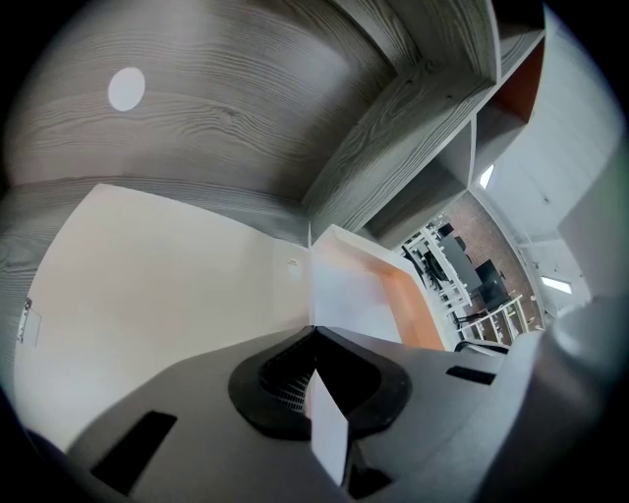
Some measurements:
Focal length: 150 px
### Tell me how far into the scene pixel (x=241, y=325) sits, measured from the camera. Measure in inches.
4.4in

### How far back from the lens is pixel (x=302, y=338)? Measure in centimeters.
8.8cm

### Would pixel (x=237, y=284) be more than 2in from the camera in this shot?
yep

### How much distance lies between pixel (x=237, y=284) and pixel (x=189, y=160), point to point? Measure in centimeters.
18.0cm

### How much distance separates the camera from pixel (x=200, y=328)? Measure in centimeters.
9.1cm

